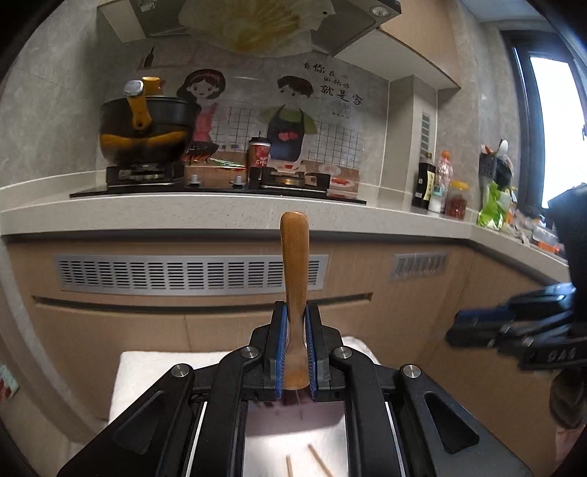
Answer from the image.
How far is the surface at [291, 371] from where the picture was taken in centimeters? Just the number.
11.8
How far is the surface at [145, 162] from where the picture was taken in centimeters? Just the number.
44.4
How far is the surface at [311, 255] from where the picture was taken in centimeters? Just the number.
44.5
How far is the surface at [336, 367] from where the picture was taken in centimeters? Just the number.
7.4
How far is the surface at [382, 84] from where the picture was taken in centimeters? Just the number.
91.3
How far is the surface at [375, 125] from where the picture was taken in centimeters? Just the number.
98.9
